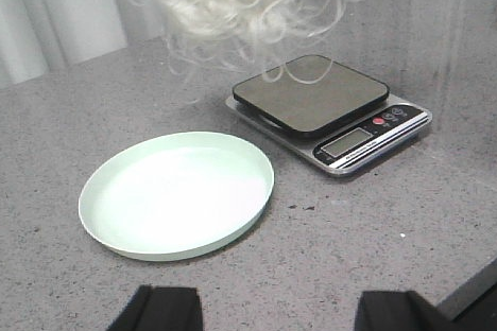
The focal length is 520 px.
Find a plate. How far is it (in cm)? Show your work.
Position in the image: (180, 194)
Edges: (81, 220), (273, 172)
Size in pixels = sqrt((273 - 81)^2 + (220 - 172)^2) = 198 px
Physical size ≈ 17.8 cm
Depth = focal length * physical size / size in pixels = 520 * 17.8 / 198 = 46.7 cm
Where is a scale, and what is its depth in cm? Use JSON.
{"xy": [340, 119], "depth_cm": 53.8}
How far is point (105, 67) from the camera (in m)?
0.761
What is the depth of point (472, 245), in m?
0.433
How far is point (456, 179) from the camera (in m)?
0.500
